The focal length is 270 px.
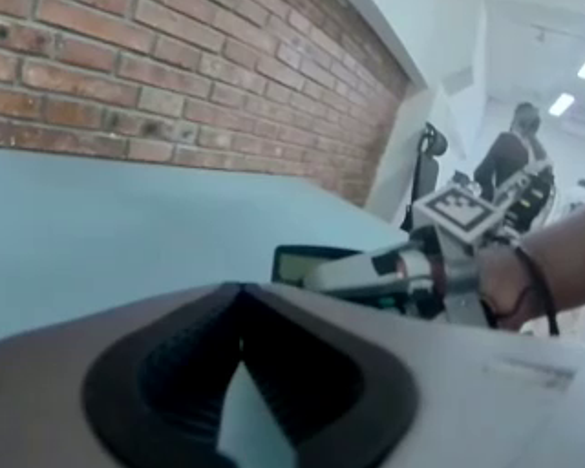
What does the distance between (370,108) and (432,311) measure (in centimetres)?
122.6

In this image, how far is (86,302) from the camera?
22.6 centimetres

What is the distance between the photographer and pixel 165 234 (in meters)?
0.38

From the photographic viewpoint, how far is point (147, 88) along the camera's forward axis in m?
0.46

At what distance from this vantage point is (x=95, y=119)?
1.358 feet

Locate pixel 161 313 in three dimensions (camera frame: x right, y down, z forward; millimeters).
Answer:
(-41, 28, 87)

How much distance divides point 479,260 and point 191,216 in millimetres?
402

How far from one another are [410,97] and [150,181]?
1623mm

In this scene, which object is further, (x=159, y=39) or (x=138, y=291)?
(x=159, y=39)

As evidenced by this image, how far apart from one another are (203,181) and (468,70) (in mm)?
1659

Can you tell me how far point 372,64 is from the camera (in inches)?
42.75

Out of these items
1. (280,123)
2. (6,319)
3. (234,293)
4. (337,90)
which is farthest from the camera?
(337,90)

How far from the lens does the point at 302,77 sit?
31.22 inches

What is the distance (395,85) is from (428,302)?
149.2 centimetres

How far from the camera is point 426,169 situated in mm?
1433

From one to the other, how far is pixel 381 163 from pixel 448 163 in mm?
2855

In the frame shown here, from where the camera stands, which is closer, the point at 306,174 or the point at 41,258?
the point at 41,258

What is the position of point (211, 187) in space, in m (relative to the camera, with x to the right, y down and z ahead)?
(-0.181, -0.100, 0.601)

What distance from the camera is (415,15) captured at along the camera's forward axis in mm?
931

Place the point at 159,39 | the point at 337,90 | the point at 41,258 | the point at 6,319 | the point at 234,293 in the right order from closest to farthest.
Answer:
the point at 234,293 < the point at 6,319 < the point at 41,258 < the point at 159,39 < the point at 337,90

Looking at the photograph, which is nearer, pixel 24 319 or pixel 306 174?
pixel 24 319

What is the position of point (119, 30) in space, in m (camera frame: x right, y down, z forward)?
(-0.311, -0.361, 0.348)

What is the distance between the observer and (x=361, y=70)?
40.72 inches
